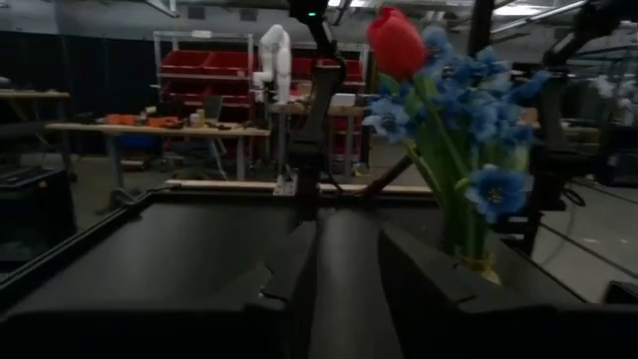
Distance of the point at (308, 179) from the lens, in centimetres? Approx. 77.2 centimetres
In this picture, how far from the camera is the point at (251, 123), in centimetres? Approx. 326.6 centimetres
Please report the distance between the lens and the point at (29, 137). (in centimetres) Approx. 334.9 centimetres
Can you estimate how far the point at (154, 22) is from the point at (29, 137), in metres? Approx. 2.204 metres
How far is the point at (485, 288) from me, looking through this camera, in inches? Approx. 2.5 inches
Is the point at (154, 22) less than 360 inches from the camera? Yes
